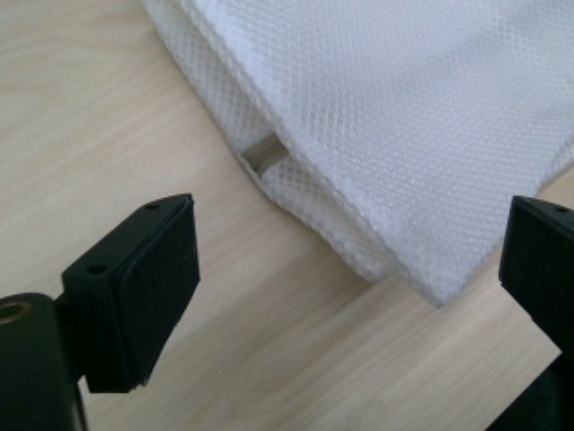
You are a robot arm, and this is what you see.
### Would the table seen at (x=58, y=117) be more than 30 cm from the camera in this shot? Reply YES or NO.
NO

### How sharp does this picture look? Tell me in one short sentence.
The picture is a little soft and grainy, but the main things are still easy to make out.

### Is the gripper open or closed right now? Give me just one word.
Open

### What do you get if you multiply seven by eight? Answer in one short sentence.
Seven times eight is fifty-six.

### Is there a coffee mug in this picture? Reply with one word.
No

### From this vantage point, how far off is the surface at (x=381, y=227)?
about 15.8 cm

